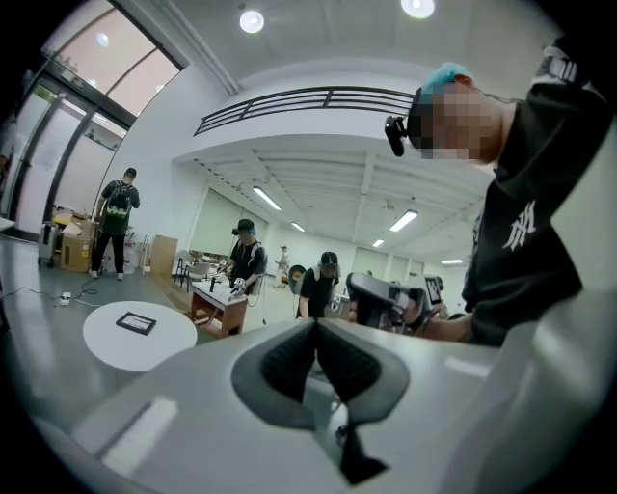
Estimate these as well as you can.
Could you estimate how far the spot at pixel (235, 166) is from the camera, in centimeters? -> Its depth is about 277.0 centimeters.
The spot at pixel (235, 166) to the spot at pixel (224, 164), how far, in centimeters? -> Best guess: 31.6 centimeters.
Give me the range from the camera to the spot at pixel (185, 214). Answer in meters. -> The camera is 2.897 meters from the spot at pixel (185, 214).
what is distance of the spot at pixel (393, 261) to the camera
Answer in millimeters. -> Its depth is about 5710 millimeters.
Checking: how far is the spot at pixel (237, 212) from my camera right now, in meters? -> Depth: 4.783 meters.
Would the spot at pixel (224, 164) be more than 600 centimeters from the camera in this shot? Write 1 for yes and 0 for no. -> 0
